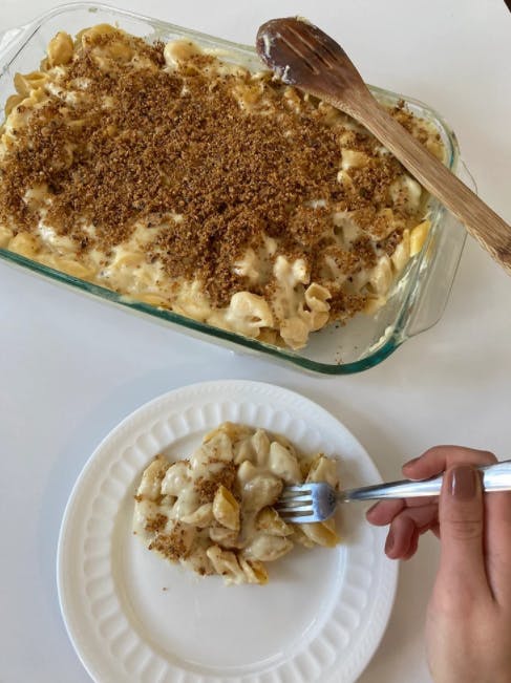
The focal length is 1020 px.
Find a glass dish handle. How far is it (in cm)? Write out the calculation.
Pixel: (440, 270)
Edge pixels: (414, 335), (469, 171)
Apparent size = √((469 − 414)² + (335 − 171)²) = 173 px
Real size ≈ 12.0 cm
Distance from the camera = focal length × real size ÷ apparent size = 1020 × 12.0 ÷ 173 = 70.8 cm
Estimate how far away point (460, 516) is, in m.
0.57
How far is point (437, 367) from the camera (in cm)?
74.1
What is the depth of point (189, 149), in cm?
74.9
